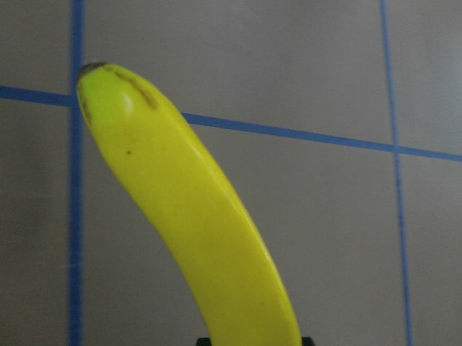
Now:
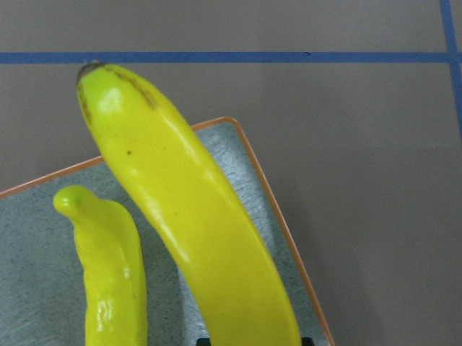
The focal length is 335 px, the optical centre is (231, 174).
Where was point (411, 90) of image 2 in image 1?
[33, 134]
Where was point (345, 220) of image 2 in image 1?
out of view
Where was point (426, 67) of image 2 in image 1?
[58, 111]
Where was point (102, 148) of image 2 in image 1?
moved
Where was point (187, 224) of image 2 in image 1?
moved
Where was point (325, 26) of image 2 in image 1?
out of view
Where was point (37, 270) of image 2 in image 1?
out of view
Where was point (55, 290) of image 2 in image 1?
out of view
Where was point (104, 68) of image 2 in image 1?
moved
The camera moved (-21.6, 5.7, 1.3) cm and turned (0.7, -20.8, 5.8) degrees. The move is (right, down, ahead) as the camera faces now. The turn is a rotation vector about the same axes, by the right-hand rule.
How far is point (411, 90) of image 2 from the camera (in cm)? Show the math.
In image 1: (33, 134)
Lens distortion: small
Corrected for the turn = (33, 134) rotated by (-0.7, 20.8, -5.8) degrees = (171, 155)
Parallax in x = 171 − 411 = -240 px
Pixels from centre = 171 − 231 = -60 px
Depth = (focal length × move right − pixels from centre × move ahead) / parallax = (335 × (-21.6) − (-60) × 1.3) / (-240) = (-7236 − (-78)) / (-240) = -7158 / (-240) = 29.8 cm
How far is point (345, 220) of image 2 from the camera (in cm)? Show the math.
In image 1: out of view, so can't triangulate
Depth ≈ 27.8 cm
